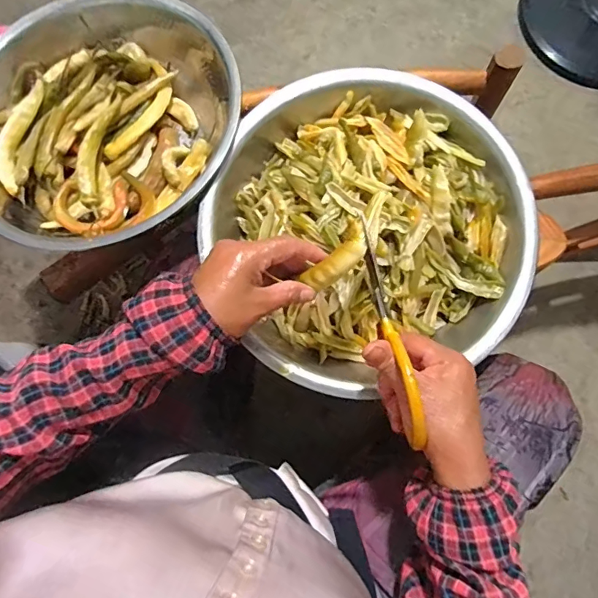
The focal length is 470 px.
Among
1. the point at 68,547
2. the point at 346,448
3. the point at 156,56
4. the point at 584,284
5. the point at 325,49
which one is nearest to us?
the point at 68,547

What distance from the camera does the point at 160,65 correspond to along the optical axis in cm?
63.1

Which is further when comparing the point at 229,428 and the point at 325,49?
the point at 325,49

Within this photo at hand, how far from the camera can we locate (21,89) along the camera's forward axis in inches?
23.48

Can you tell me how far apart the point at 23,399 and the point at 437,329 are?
423 mm

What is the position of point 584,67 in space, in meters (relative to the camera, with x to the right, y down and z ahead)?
(0.706, -0.573, 1.151)

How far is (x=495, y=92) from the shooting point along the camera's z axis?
0.662 metres

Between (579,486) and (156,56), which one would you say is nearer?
(156,56)

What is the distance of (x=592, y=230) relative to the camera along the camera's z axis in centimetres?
74.4

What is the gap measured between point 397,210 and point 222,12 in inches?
37.20

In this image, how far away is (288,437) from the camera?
2.813 feet

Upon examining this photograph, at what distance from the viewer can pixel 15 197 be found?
1.841 feet

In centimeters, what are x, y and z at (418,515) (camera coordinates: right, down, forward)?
(9.1, 16.6, 35.6)

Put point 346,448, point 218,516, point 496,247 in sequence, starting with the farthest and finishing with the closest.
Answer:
point 346,448 > point 496,247 > point 218,516

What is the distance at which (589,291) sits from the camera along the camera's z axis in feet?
3.163

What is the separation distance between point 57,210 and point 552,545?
99.3cm

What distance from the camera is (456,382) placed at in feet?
1.164

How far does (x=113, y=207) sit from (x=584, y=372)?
90.8 cm

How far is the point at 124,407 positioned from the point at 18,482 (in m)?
0.095

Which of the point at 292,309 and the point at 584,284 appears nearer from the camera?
the point at 292,309

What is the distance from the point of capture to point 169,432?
480 millimetres

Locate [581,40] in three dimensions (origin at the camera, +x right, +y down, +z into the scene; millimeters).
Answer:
(692, -633, 1138)

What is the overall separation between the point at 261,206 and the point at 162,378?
0.789 ft
